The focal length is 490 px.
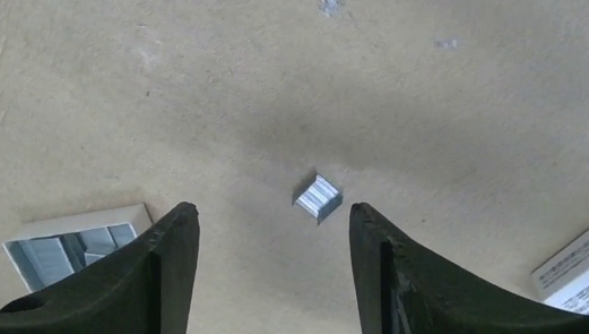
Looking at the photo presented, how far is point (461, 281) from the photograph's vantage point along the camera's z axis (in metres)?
0.088

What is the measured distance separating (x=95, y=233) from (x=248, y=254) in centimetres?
5.8

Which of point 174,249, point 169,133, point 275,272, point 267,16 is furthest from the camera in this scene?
point 275,272

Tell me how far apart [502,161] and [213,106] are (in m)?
0.097

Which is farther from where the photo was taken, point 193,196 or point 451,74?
point 193,196

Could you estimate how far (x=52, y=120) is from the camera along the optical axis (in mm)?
169

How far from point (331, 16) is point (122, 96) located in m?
0.074

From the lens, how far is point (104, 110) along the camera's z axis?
0.166 m

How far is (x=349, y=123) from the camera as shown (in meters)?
0.161

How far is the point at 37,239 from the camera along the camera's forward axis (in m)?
0.179

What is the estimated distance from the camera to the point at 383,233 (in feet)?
0.377

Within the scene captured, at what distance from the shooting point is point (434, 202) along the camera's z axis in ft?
0.563

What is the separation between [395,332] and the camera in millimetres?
95

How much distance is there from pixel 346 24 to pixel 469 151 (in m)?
0.058

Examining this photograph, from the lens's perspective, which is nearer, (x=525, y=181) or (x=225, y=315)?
(x=525, y=181)

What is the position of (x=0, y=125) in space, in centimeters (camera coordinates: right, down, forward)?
(-10.5, -1.5, 17.1)

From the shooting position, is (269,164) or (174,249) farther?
(269,164)

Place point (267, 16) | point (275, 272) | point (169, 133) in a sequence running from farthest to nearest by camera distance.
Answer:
point (275, 272) > point (169, 133) > point (267, 16)

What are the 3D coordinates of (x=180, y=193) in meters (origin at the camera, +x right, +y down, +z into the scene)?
(-0.042, 0.009, 0.179)

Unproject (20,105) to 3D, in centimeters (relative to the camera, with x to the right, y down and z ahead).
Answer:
(-9.6, -2.1, 16.7)

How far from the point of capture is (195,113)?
6.44 inches

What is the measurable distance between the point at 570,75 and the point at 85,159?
16.2cm

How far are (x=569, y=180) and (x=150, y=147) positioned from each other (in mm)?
141
